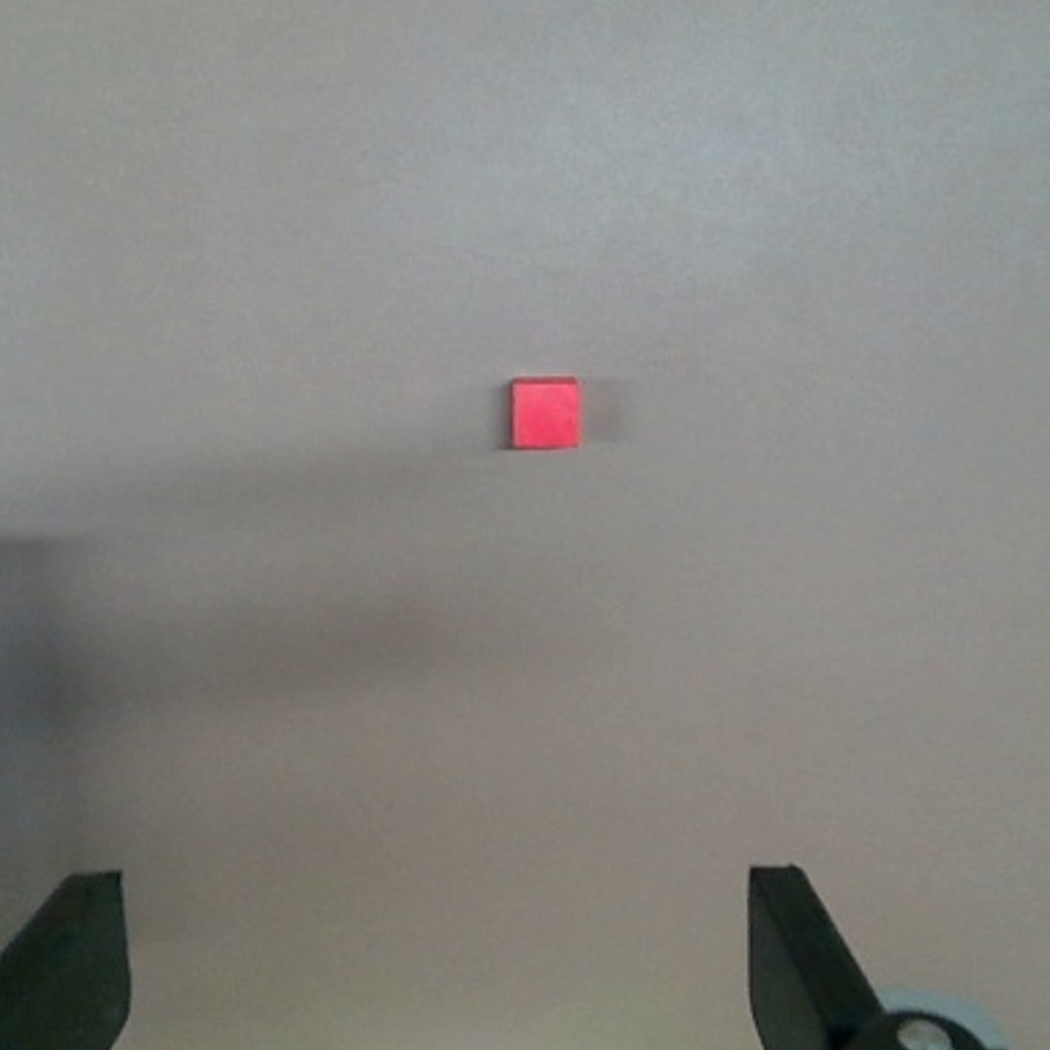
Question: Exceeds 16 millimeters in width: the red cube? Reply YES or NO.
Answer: YES

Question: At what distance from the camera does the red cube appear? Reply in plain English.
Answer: About 566 millimeters.

